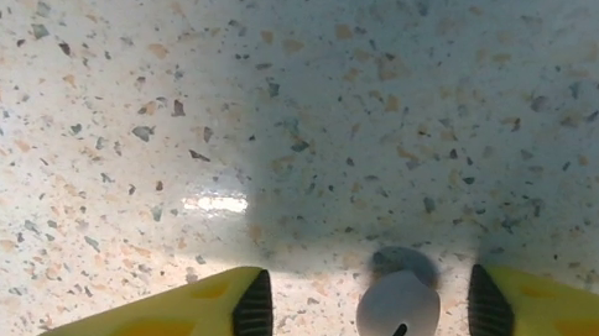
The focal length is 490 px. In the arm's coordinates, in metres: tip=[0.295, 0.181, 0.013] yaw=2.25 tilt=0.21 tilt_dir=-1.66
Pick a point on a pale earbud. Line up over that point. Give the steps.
Pale earbud: at (399, 313)
Going straight down, the gripper lands at: (370, 290)
Error right in the picture ≈ 0.006 m
Error up in the picture ≈ -0.002 m
Picture right, in the arm's axes = (cos(yaw), sin(yaw)) = (cos(2.25), sin(2.25)) = (-0.628, 0.778)
Picture up, in the arm's axes = (-sin(yaw), cos(yaw)) = (-0.778, -0.628)
Move = error right × picture right + error up × picture up = 0.006 × (-0.628, 0.778) + (-0.002) × (-0.778, -0.628) = (-0.002, 0.006) m
Goal = tip + move = (0.295, 0.181) + (-0.002, 0.006) = (0.293, 0.187) m
Length of the move = √((-0.002)² + 0.006²) = 0.006 m
Lined up to begin with (within 0.02 m)? 0.006 < 0.02, so yes
